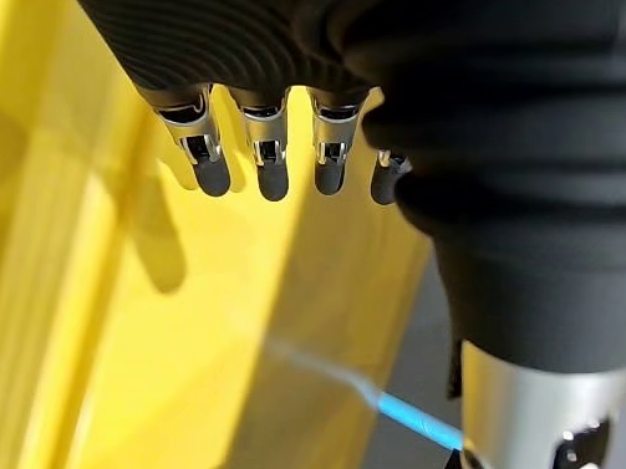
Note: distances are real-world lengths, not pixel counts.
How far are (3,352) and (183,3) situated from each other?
0.491ft

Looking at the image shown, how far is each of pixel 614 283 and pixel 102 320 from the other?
0.149 m

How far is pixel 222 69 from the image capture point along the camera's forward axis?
8.6 cm

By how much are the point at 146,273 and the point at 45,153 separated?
5.5 centimetres

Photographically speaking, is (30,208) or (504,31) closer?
(504,31)

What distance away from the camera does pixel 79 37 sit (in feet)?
0.456

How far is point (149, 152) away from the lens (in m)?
0.143

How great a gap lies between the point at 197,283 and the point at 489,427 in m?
0.141

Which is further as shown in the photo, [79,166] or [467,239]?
[79,166]

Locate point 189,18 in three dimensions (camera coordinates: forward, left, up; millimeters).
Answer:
(73, 22, 38)

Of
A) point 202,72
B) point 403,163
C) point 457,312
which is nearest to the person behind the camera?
point 457,312

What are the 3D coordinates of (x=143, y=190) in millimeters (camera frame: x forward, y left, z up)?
(145, 63, 16)

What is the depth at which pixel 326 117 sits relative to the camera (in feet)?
0.474

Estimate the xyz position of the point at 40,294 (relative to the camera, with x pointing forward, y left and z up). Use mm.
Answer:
(136, 99, -22)

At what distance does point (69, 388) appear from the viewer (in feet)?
0.451

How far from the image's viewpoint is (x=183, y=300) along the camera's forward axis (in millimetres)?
174

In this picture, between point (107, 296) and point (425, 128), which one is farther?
point (107, 296)

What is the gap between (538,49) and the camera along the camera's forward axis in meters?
0.045

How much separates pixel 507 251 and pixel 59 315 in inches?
5.52

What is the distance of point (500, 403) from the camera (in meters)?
0.065

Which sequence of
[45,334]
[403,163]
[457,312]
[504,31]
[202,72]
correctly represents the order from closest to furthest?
[504,31]
[457,312]
[202,72]
[45,334]
[403,163]

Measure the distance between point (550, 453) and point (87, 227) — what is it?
14.1 cm

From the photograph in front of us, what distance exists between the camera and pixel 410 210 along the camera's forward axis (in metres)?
0.062
